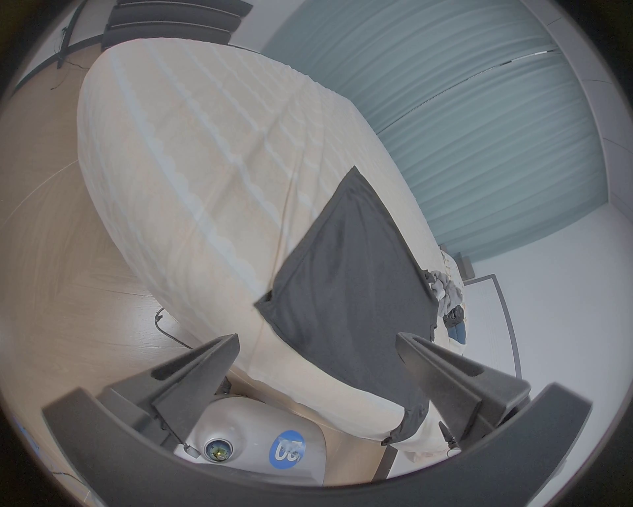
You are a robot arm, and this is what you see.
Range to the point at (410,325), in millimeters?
Depth: 383 millimeters.
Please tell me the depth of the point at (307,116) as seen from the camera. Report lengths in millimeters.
I'd say 366 millimeters.
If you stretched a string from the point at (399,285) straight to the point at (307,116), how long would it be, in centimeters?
They're about 48.5 centimeters apart.
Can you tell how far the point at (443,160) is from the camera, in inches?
It's roughly 46.7 inches from the lens.
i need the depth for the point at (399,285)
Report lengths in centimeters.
The camera is 39.3 centimeters from the point at (399,285).
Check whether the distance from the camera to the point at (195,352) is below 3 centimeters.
nope
